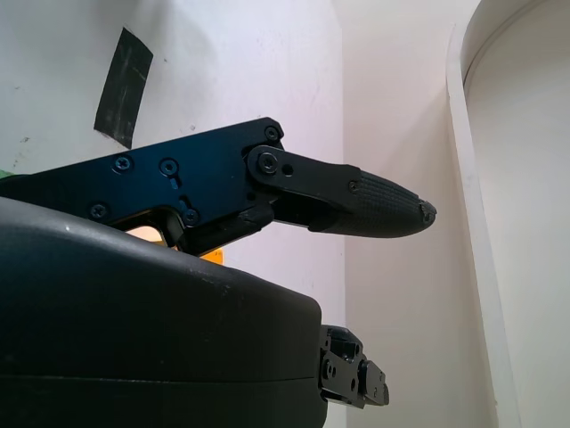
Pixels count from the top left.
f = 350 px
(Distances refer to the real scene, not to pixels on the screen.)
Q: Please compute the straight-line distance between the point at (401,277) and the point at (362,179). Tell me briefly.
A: I get 23.0 inches.
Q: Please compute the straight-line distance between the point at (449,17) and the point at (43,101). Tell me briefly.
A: I get 32.9 inches.
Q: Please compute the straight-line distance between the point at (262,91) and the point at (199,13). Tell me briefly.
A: I get 4.9 inches.
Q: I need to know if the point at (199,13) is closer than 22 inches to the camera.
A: yes
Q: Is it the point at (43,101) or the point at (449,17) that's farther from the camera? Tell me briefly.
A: The point at (449,17) is further away.
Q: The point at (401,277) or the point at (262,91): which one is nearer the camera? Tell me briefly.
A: It looks like the point at (262,91) is nearer.
